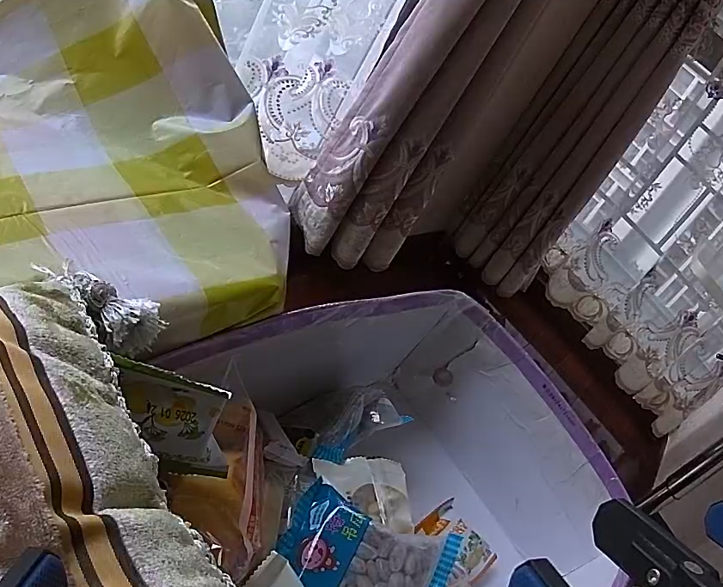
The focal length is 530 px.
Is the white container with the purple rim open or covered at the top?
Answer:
It is open at the top, with only part of it hidden by fabric at the left.
Say the depth of the nut bag at 372,576. In inches, please.
Answer:
About 9.8 in from the camera.
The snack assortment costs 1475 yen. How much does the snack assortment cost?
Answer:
1475 yen
Find the depth of the spot at 647,153. In inches, please.
Answer:
Somewhere near 58.8 in.
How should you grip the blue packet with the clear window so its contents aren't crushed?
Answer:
Gently, by its sealed edge
What depth does the camera see the spot at 585,156 at, in inches?
Answer:
Somewhere near 55.9 in.
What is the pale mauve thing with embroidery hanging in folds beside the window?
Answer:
It is a curtain.
